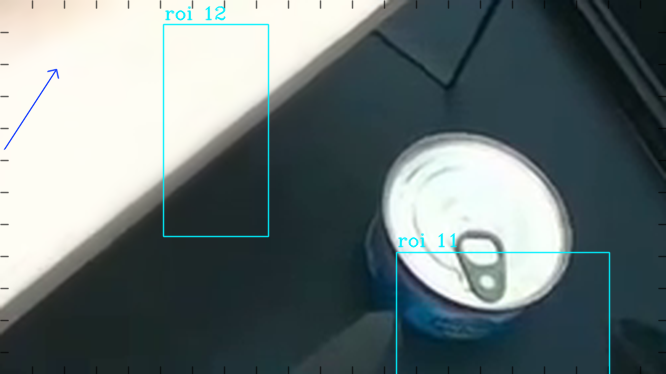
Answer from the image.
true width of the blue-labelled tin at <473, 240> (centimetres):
8
